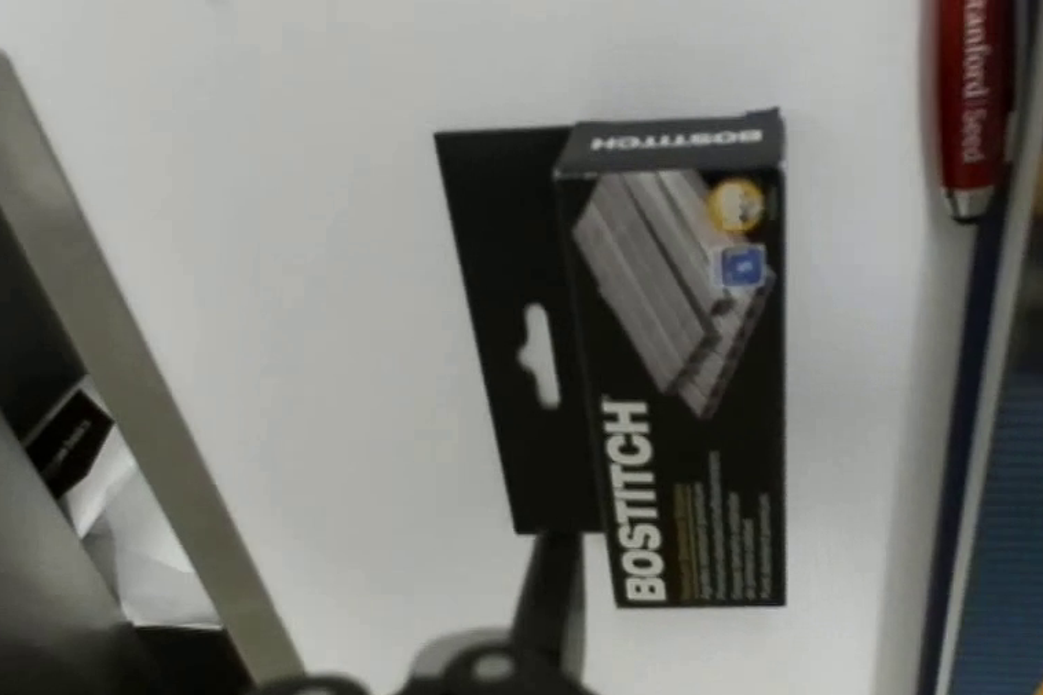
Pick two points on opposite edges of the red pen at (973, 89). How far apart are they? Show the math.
Real size ~ 1.3 cm
Endpoints: (936, 89), (1009, 89)
Apparent size = 1009 - 936 = 73 px
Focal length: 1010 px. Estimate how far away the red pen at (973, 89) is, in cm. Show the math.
Depth = focal length * real size / apparent size = 1010 * 1.3 / 73 = 18.0 cm
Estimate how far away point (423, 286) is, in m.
0.23
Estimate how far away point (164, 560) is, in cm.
45.0
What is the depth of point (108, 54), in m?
0.21
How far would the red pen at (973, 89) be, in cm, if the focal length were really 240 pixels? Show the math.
Depth = focal length * real size / apparent size = 240 * 1.3 / 73 = 4.3 cm
